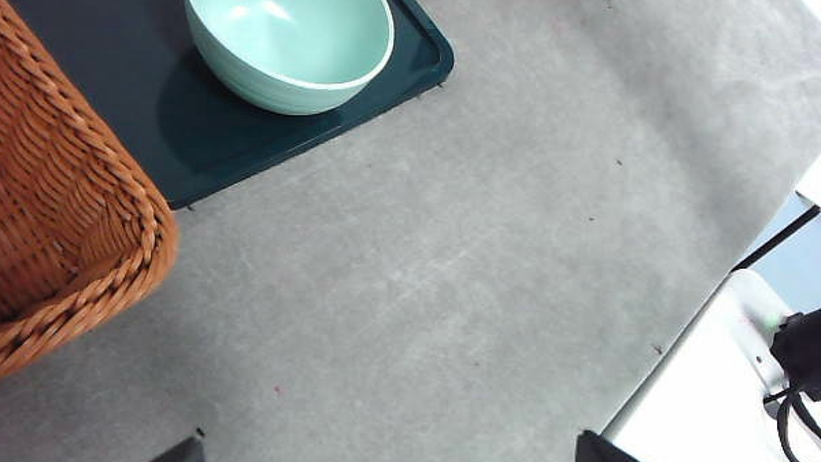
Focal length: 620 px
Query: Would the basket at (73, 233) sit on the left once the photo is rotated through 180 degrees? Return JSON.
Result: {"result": "no"}
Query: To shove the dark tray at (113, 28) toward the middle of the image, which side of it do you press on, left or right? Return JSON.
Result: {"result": "left"}
